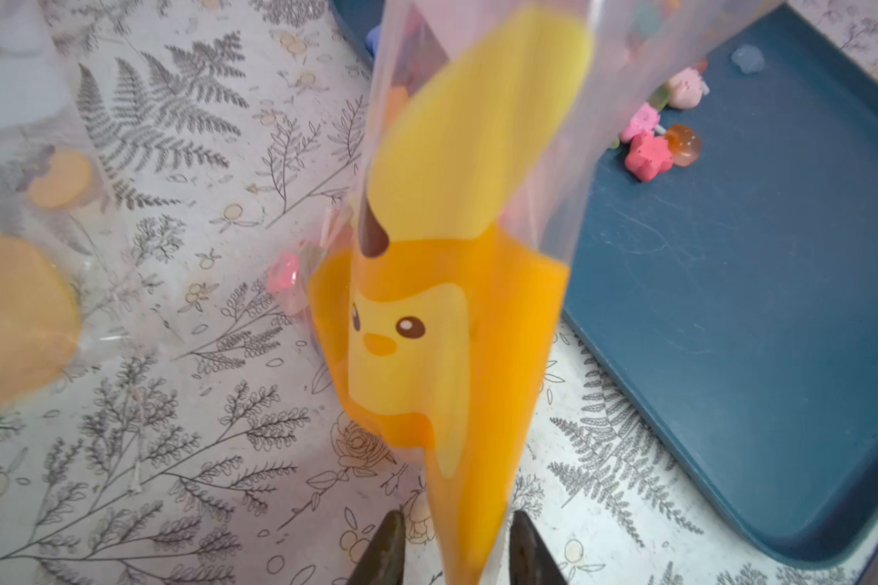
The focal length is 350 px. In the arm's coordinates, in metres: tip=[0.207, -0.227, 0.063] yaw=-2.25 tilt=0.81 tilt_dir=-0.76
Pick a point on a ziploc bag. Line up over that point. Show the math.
Ziploc bag: pixel (50, 288)
Going straight down, the gripper lands at: (460, 521)
Offset right in the image ≈ -0.178 m
Offset up in the image ≈ 0.082 m
Image right, in the arm's axes = (cos(yaw), sin(yaw)) = (cos(-2.25), sin(-2.25)) = (-0.628, -0.778)
Image up, in the arm's axes = (-sin(yaw), cos(yaw)) = (0.778, -0.628)
Move = offset right × image right + offset up × image up = -0.178 × (-0.628, -0.778) + 0.082 × (0.778, -0.628) = (0.176, 0.087) m
Goal = tip + move = (0.207, -0.227) + (0.176, 0.087) = (0.383, -0.140) m
Distance to move = √(0.176² + 0.087²) = 0.196 m
Lined up to begin with (within 0.02 m)? 0.196 ≥ 0.02, so no
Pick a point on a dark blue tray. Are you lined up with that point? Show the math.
Dark blue tray: pixel (772, 304)
Going straight down, the gripper lands at: (460, 521)
Offset right in the image ≈ 0.164 m
Offset up in the image ≈ 0.084 m
Image right, in the arm's axes = (cos(yaw), sin(yaw)) = (cos(-2.25), sin(-2.25)) = (-0.628, -0.778)
Image up, in the arm's axes = (-sin(yaw), cos(yaw)) = (0.778, -0.628)
Move = offset right × image right + offset up × image up = 0.164 × (-0.628, -0.778) + 0.084 × (0.778, -0.628) = (-0.038, -0.180) m
Goal = tip + move = (0.207, -0.227) + (-0.038, -0.180) = (0.169, -0.407) m
Distance to move = √((-0.038)² + (-0.180)²) = 0.184 m
Lined up (within 0.02 m)? 0.184 ≥ 0.02, so no
